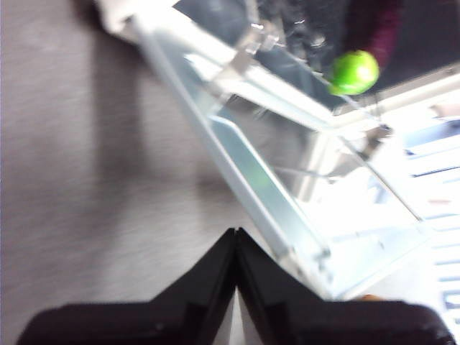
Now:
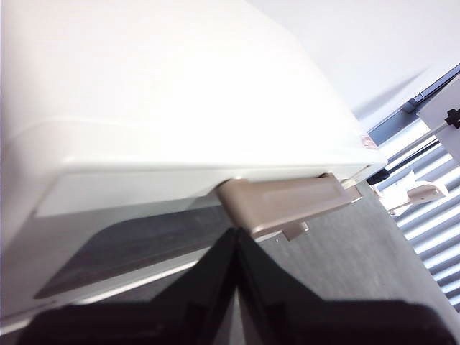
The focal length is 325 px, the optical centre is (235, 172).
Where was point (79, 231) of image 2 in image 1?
out of view
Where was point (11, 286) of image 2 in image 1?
out of view
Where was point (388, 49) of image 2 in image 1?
out of view
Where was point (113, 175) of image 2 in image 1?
out of view
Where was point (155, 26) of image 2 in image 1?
out of view
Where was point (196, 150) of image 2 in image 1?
out of view
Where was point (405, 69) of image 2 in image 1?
out of view
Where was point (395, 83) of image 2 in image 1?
out of view
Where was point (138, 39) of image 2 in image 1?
out of view
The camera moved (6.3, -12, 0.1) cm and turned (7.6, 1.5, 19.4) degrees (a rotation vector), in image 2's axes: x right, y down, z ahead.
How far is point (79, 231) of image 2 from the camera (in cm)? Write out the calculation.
In image 1: out of view, so can't triangulate
Depth by eye ≈ 12.3 cm
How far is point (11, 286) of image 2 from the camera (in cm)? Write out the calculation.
In image 1: out of view, so can't triangulate
Depth by eye ≈ 14.0 cm
